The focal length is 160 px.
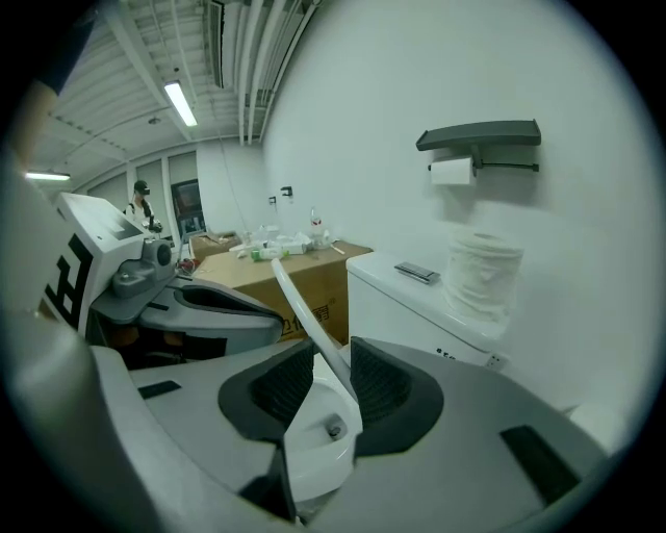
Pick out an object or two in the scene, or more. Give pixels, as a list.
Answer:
- lid [297,297]
- paper holder [479,141]

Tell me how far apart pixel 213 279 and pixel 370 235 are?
0.69 m

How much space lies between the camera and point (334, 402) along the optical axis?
0.32 m

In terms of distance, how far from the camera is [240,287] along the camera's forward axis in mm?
473

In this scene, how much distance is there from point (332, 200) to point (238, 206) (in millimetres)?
3082

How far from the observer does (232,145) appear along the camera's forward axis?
260.3 centimetres

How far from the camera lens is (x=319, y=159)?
940 mm

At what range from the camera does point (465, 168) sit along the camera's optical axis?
0.830ft

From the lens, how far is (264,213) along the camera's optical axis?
10.843 ft

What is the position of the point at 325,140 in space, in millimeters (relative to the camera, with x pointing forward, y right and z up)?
(823, -51, 758)

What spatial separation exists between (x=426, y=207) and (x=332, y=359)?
50.9cm

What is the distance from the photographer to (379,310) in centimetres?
32.3

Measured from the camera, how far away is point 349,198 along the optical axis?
78.0 cm

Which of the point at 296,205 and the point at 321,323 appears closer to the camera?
the point at 321,323

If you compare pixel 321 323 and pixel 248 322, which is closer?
pixel 248 322

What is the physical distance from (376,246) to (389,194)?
23.4 cm

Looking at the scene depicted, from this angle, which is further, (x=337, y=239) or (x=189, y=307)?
(x=337, y=239)

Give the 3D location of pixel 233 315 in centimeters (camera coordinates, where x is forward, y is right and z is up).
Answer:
(10.0, -7.2, -3.8)
